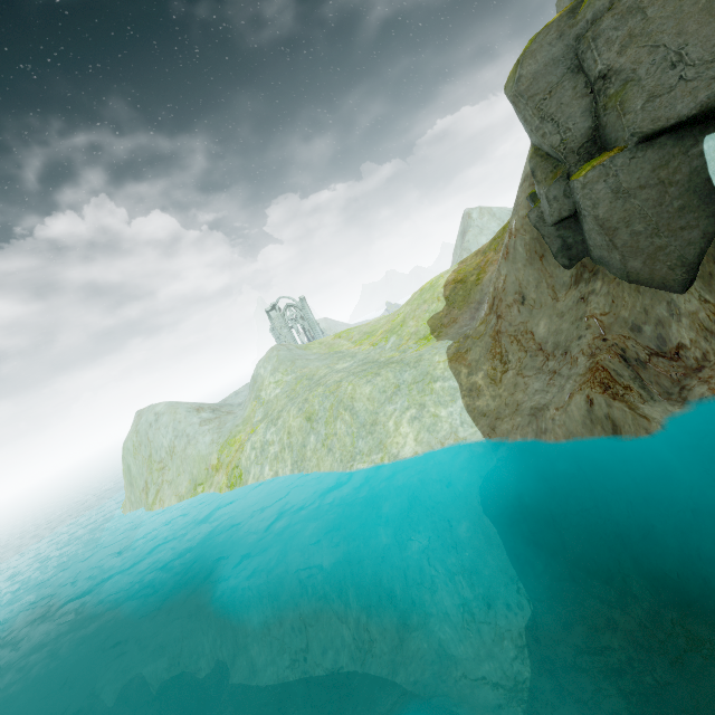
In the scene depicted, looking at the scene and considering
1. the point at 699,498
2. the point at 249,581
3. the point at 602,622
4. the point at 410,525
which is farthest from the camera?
the point at 249,581

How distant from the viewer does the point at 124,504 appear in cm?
3816

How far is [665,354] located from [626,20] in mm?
10600

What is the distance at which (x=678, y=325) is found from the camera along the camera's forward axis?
12344 millimetres

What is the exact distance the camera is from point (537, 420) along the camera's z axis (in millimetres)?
13789

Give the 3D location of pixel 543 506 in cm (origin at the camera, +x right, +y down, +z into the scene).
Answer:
(689, 553, 1325)

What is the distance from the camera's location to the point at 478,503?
14.5 m

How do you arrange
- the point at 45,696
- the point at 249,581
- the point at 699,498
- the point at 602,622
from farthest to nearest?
1. the point at 45,696
2. the point at 249,581
3. the point at 602,622
4. the point at 699,498

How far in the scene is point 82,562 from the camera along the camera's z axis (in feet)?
120

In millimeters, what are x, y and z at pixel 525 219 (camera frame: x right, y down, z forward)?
(8091, -6639, 17203)

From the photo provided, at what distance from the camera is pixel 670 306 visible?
41.0ft

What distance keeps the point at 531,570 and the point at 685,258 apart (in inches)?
462

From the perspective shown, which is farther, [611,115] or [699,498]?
[611,115]

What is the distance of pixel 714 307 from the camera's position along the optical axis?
11.9 metres

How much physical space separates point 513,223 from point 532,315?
4861 mm

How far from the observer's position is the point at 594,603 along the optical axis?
450 inches

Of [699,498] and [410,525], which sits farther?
[410,525]

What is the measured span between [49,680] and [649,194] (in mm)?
47320

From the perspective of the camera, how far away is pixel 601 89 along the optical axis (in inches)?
462

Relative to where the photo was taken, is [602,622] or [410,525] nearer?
[602,622]

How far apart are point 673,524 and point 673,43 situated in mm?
14189

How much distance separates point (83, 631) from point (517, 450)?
1434 inches

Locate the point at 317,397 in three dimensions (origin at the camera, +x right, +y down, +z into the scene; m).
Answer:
(-2.73, 2.73, 24.64)
